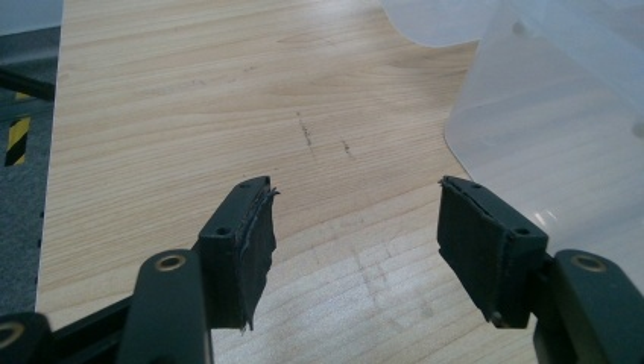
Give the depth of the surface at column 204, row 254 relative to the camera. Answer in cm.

7.0

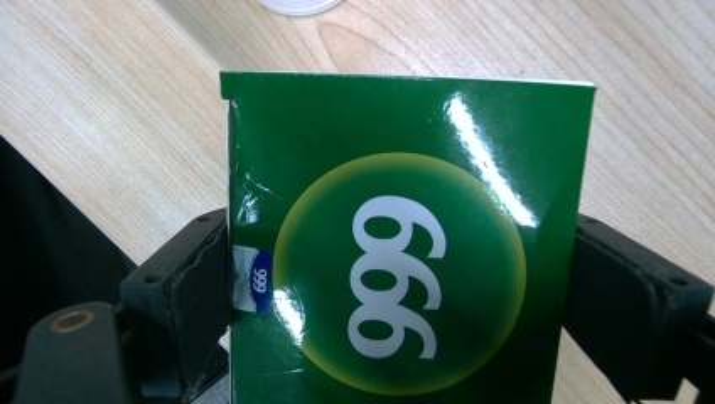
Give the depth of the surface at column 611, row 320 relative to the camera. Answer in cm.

7.0

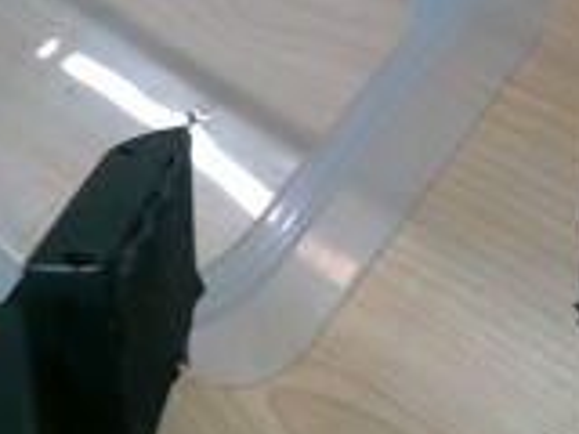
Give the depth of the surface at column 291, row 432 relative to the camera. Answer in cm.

21.9

